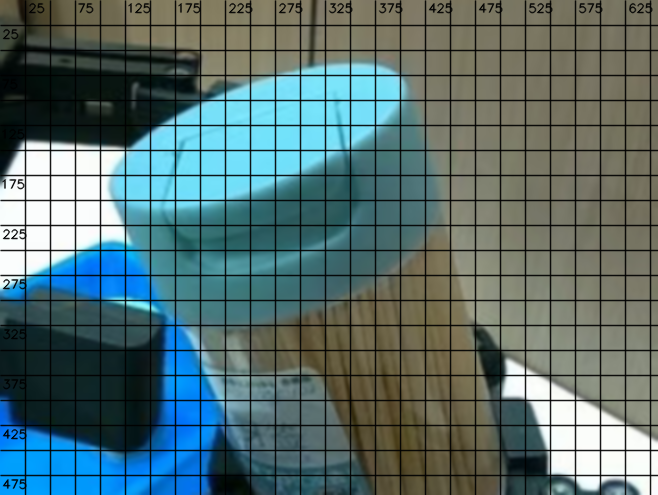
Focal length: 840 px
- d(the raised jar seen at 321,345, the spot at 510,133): 0.434 m
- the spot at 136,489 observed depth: 0.387 m
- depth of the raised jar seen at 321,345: 0.114 m
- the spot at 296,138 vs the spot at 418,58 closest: The spot at 296,138
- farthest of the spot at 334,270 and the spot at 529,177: The spot at 529,177
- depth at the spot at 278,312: 0.110 m
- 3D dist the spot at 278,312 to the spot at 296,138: 0.023 m
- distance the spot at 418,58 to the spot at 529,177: 0.108 m
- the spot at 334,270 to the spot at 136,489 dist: 0.310 m
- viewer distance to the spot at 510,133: 0.523 m
